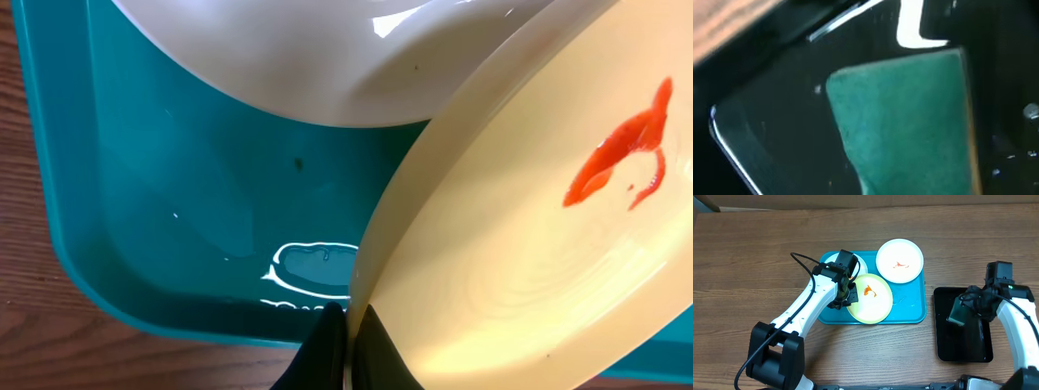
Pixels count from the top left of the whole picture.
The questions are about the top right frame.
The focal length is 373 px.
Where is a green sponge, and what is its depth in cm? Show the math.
Position in the image: (913, 160)
Endpoints: (855, 171), (970, 154)
Span in pixels = √((970 − 855)² + (171 − 154)²) = 116 px
True span ≈ 4.9 cm
Depth = focal length × true span ÷ span in pixels = 373 × 4.9 ÷ 116 = 15.8 cm
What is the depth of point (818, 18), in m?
0.170
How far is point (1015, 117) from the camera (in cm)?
17.4
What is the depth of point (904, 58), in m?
0.148
